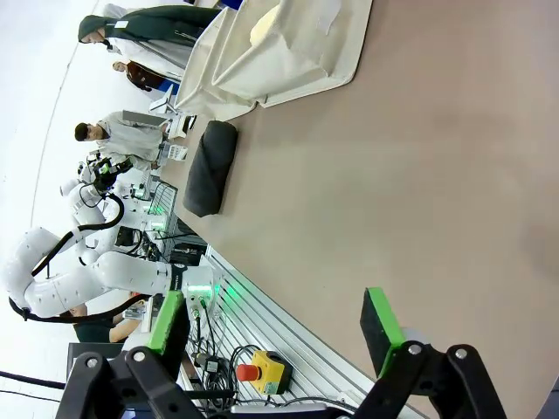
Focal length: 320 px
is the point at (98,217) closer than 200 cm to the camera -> yes
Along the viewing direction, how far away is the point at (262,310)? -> about 75.1 cm
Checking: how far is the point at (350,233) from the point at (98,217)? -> about 98.1 cm
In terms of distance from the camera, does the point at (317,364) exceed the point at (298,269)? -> yes
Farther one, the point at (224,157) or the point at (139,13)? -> the point at (139,13)
